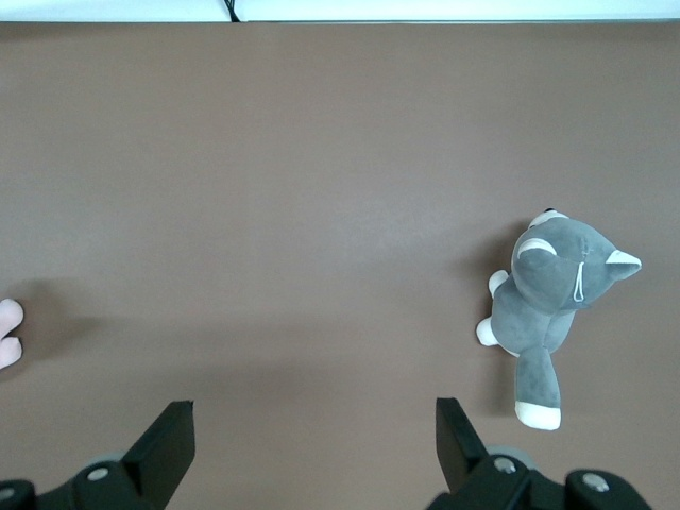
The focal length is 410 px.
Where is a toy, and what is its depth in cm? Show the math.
Position in the image: (11, 308)
Endpoints: (11, 300), (11, 363)
Span in pixels = 363 − 300 = 63 px
Real span ≈ 9.2 cm
Depth = focal length × real span / span in pixels = 410 × 9.2 / 63 = 59.9 cm
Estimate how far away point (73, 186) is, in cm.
60.8
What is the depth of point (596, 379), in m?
0.613
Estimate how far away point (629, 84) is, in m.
0.621
